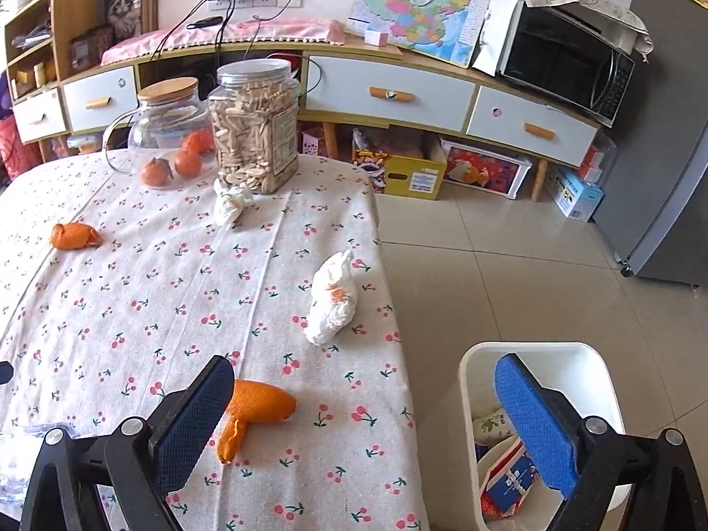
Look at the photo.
How far from the white bin at column 539, row 362 is the seed jar at column 254, row 127?
1. 638 millimeters
2. 298 millimeters
3. 436 millimeters

3

Estimate the real-world distance between the large orange peel at column 256, row 407 and the crumpled tissue at column 332, row 301.
1. 151 millimeters
2. 101 millimeters
3. 68 millimeters

2

Estimate how far from the lens the seed jar is.
1. 1295 millimeters
2. 505 millimeters
3. 315 millimeters
4. 809 millimeters

3

Q: distance between the paper cup at column 491, row 422 and the red-and-blue carton at column 508, row 483?
1. 33 millimeters
2. 58 millimeters
3. 103 millimeters
4. 183 millimeters

3

How much jaw opening does the crumpled tissue require?
1. 40 millimeters
2. 58 millimeters

1

Need the closer of the red-and-blue carton and the crumpled tissue to the camera.
1. the crumpled tissue
2. the red-and-blue carton

1

